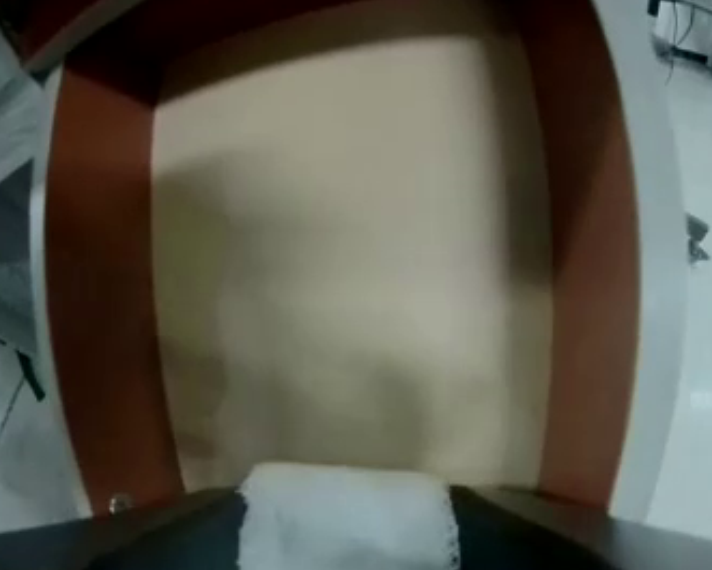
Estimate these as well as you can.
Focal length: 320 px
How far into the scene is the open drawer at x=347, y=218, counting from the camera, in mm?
Roughly 135 mm

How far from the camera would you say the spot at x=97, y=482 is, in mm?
Roughly 112 mm

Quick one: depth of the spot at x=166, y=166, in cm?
Roughly 15.7 cm

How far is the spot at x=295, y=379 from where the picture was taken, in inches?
Roughly 5.7 in

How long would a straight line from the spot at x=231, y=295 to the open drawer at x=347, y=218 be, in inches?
Roughly 2.6 in

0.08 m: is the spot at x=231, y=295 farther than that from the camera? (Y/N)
Y

